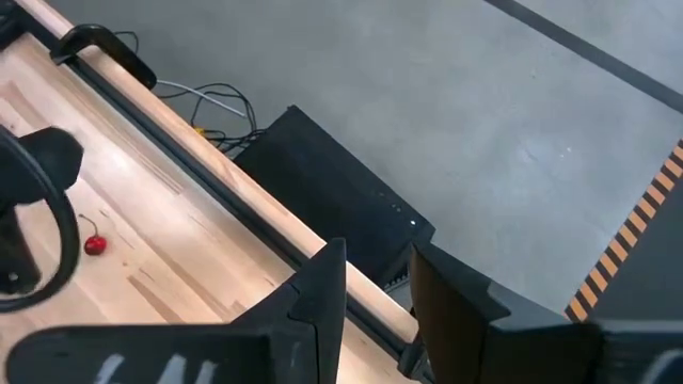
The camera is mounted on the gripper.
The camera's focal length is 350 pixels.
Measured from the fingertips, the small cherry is 17.4 inches away.
